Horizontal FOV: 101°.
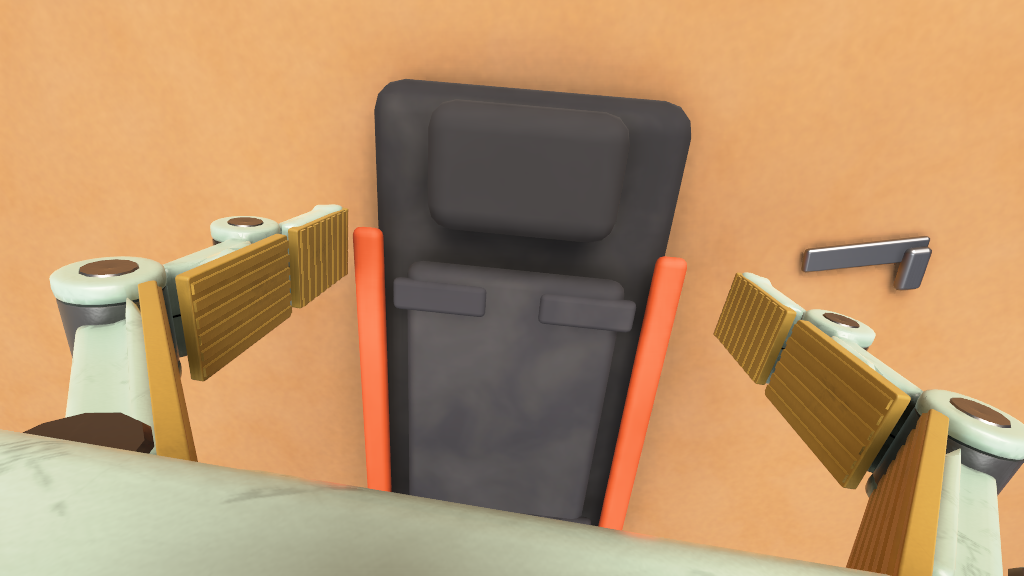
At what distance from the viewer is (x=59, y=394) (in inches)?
12.05

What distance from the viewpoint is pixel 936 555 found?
0.064 meters

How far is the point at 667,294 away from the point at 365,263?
0.140 meters

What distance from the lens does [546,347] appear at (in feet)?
0.688

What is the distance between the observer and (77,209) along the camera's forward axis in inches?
9.94

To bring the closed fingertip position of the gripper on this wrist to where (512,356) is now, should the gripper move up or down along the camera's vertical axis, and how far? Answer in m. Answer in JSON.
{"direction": "down", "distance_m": 0.042}

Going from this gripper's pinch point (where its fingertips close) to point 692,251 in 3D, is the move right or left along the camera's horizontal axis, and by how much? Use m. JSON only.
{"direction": "right", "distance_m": 0.088}

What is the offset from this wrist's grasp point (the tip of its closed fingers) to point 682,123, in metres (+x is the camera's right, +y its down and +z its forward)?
(0.064, -0.065, -0.012)

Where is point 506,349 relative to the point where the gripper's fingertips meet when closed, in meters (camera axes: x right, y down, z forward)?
(-0.014, 0.038, 0.012)

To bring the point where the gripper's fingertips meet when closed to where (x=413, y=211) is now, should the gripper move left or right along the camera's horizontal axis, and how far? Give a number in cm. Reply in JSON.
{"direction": "left", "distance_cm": 5.9}

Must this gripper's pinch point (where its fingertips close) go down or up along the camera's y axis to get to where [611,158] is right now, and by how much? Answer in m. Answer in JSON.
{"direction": "up", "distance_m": 0.044}

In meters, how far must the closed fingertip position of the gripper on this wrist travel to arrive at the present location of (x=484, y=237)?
0.032

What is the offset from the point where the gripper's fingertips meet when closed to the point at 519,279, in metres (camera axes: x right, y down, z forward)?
(-0.008, 0.003, 0.000)

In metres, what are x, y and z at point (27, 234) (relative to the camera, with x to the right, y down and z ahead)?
(-0.295, -0.033, 0.261)

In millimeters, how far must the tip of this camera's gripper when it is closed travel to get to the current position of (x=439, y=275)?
45

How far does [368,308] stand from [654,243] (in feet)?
0.467

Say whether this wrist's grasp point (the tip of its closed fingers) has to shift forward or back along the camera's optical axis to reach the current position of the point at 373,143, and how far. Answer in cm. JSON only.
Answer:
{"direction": "forward", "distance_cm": 2.7}

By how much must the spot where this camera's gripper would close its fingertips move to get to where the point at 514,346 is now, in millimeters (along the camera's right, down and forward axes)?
(-10, 36, 11)

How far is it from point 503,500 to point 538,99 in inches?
8.51

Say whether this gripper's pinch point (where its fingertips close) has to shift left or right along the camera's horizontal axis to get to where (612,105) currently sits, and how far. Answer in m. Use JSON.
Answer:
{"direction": "right", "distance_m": 0.033}
